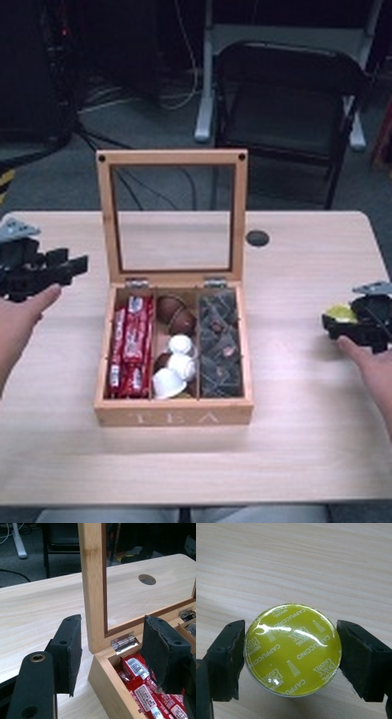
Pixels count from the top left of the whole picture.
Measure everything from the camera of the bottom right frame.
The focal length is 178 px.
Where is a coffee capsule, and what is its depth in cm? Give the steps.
Pixel: (291, 647)
Edges: (245, 650), (340, 650)
Size in the image = 340 - 245 = 95 px
Actual size ≈ 4.6 cm
Depth = focal length · actual size / size in the image = 178 · 4.6 / 95 = 8.6 cm
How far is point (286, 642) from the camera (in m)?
0.084
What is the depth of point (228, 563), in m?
0.216
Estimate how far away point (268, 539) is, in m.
0.237
